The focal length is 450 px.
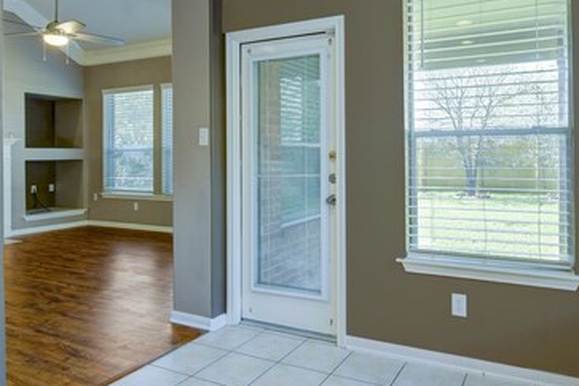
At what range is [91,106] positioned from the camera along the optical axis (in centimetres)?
768

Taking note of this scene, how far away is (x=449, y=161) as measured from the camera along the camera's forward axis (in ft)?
8.22

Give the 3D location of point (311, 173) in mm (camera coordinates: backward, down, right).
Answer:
(-3120, -150, 167)

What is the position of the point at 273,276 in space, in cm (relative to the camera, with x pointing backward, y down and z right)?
(-336, 59, -10)

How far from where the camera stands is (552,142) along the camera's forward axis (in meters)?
2.22

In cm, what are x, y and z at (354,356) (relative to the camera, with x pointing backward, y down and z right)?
(-282, 98, 41)

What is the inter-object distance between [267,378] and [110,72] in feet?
20.7

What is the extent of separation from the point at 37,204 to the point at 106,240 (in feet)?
7.13

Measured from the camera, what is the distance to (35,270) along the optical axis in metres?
5.12

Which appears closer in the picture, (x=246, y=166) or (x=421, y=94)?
(x=421, y=94)

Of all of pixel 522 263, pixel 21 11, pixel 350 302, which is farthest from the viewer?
pixel 21 11

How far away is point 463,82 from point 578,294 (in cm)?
125

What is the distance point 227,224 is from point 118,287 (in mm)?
1675

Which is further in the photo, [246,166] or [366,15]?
[246,166]

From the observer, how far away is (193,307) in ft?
11.2

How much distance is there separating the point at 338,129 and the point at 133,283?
2.82 m

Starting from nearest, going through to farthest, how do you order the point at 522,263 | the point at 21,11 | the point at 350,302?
the point at 522,263, the point at 350,302, the point at 21,11

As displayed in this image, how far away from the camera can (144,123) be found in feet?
23.7

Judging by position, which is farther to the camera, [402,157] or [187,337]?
[187,337]

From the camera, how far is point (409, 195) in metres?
2.63

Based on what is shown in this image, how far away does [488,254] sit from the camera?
2445 millimetres

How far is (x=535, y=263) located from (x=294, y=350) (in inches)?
60.3

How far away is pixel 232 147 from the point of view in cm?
329
